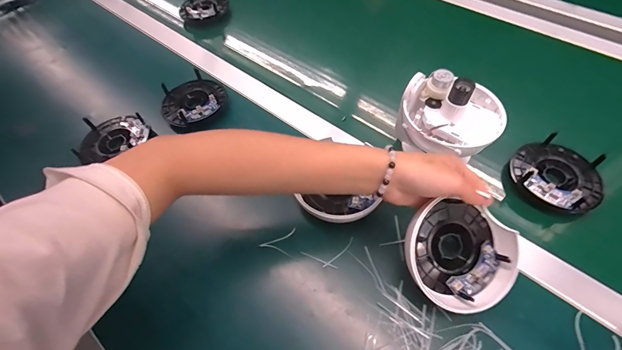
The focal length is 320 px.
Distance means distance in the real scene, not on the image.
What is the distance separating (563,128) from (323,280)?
0.823 m

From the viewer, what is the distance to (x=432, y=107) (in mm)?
400

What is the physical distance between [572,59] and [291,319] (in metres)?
0.893

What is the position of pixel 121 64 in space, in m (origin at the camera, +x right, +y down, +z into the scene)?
(-0.437, -0.254, 0.728)

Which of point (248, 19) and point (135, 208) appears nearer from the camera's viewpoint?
point (135, 208)

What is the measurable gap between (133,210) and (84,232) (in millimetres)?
31

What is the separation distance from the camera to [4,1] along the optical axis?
2.316 ft

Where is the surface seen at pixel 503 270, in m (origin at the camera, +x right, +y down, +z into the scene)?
(0.199, 0.098, 0.326)

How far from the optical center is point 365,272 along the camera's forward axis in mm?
356

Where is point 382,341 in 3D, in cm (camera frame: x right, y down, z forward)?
(7.2, 16.7, 31.7)

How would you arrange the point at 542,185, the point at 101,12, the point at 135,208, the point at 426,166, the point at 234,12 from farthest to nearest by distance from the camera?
the point at 234,12 > the point at 101,12 > the point at 542,185 > the point at 426,166 > the point at 135,208

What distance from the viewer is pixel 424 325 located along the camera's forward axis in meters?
0.322

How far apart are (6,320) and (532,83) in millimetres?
1063

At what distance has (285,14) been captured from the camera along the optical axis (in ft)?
3.324

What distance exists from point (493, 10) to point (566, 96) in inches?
11.25

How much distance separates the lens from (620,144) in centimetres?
71.6

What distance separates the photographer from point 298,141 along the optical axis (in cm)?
28.4

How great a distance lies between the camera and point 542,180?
0.384 m

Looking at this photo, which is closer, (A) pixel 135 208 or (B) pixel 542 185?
(A) pixel 135 208

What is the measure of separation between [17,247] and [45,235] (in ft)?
0.045

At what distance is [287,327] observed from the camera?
0.334 m

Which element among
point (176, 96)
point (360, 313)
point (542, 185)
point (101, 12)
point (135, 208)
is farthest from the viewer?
point (101, 12)

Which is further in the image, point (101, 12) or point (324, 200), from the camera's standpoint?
point (101, 12)
